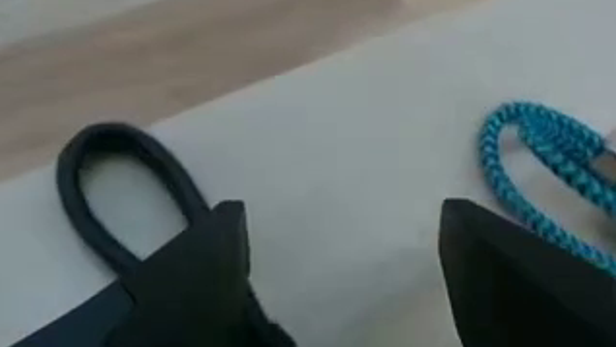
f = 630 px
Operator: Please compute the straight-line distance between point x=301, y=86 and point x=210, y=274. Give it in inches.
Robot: 2.5 in
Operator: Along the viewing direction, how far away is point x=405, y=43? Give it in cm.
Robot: 14.6 cm
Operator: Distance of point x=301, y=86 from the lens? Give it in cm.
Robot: 13.5 cm
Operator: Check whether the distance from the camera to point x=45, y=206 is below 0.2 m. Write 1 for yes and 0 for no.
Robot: 1
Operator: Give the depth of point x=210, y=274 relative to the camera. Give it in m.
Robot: 0.080 m
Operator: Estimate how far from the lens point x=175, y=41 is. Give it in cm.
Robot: 13.2 cm
